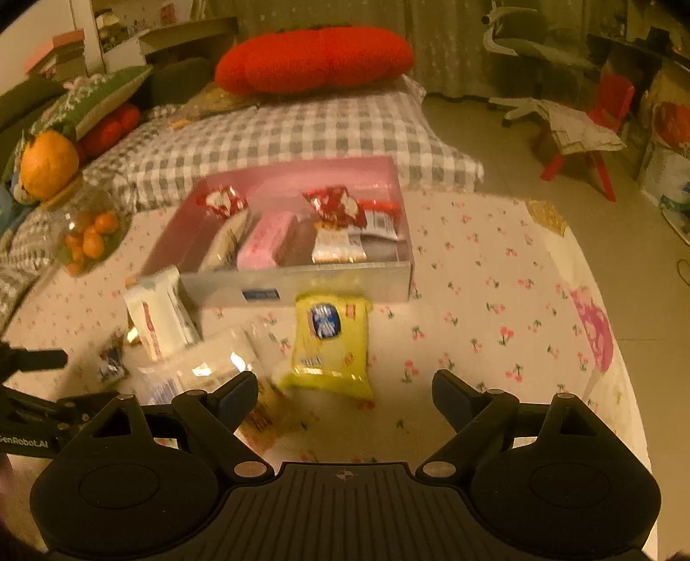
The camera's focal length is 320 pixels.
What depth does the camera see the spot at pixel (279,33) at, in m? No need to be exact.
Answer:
0.44 m
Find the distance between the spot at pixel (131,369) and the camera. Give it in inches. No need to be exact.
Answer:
10 in
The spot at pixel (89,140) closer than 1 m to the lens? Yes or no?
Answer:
yes
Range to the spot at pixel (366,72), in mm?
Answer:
437 mm
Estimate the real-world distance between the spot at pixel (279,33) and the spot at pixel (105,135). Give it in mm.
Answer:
499 mm
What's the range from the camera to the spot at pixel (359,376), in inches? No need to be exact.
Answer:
8 in
